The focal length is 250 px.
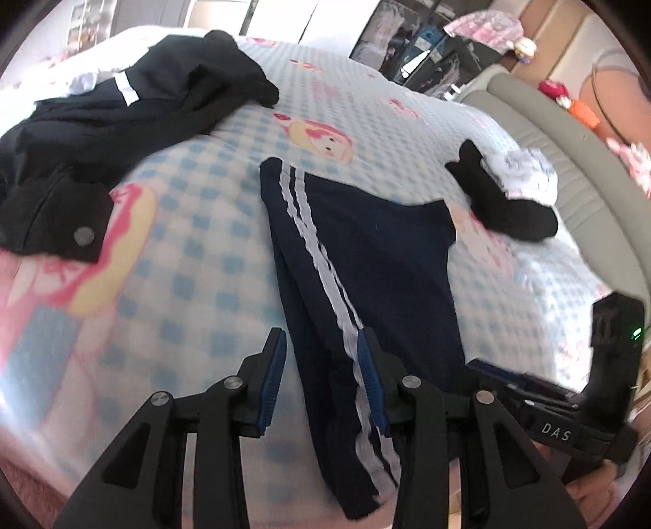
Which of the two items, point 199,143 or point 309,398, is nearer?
point 309,398

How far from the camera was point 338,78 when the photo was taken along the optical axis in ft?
2.126

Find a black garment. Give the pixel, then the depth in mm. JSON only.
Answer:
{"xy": [501, 204], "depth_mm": 388}

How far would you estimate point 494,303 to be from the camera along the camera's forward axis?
0.251 m

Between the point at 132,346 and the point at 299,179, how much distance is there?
0.194 m

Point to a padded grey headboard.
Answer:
(570,134)

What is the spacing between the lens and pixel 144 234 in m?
0.129

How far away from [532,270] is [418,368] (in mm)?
415

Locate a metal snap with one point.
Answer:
(83, 236)

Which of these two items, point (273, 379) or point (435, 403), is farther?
point (273, 379)

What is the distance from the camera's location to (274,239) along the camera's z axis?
0.177 meters

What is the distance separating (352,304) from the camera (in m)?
0.169

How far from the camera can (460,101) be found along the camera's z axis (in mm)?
1050

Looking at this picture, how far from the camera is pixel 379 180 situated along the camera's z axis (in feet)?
1.024

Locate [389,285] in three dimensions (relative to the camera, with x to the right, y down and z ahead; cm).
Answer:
(5.6, 1.2, 19.8)

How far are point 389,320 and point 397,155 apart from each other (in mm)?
340

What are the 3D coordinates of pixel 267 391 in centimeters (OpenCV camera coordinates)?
(-1.8, 4.2, 7.8)

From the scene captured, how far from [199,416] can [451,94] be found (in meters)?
1.751

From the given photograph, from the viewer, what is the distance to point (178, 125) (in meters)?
0.199

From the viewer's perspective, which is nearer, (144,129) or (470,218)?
(144,129)
